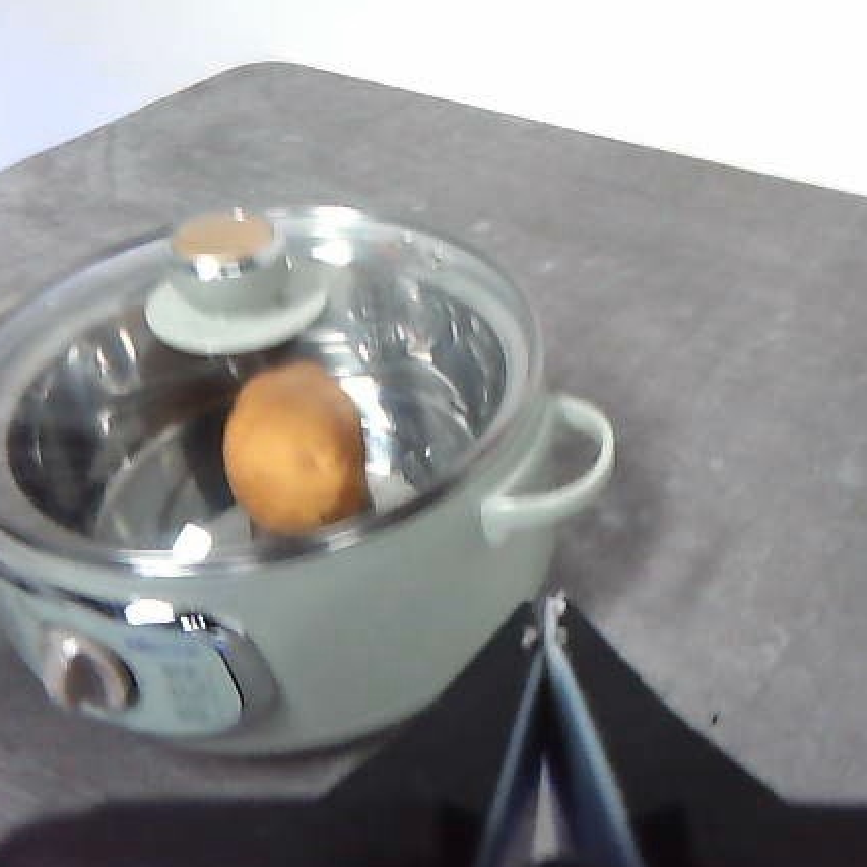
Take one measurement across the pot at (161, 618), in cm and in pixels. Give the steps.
Physical size ~ 23.7 cm
Edges: (2, 624), (537, 332)
Apparent size = sqrt((537 - 2)**2 + (624 - 332)**2) = 609 px
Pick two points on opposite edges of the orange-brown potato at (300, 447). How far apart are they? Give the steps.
Physical size ~ 5.9 cm
Edges: (227, 466), (360, 432)
Apparent size = sqrt((360 - 227)**2 + (466 - 432)**2) = 137 px
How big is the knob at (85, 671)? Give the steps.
Physical size ~ 2.9 cm
Edges: (41, 671), (126, 671)
Apparent size = 126 - 41 = 85 px
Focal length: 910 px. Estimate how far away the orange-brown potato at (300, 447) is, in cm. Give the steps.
Depth = focal length * physical size / apparent size = 910 * 5.9 / 137 = 39.2 cm
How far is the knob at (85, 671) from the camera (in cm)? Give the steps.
Depth = focal length * physical size / apparent size = 910 * 2.9 / 85 = 31.0 cm
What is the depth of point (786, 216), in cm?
74.7
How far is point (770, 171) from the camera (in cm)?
81.1
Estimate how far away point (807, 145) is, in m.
0.782
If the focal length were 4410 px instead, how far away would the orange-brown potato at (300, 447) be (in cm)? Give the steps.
Depth = focal length * physical size / apparent size = 4410 * 5.9 / 137 = 189.9 cm
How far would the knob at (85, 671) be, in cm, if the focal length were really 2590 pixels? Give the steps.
Depth = focal length * physical size / apparent size = 2590 * 2.9 / 85 = 88.4 cm
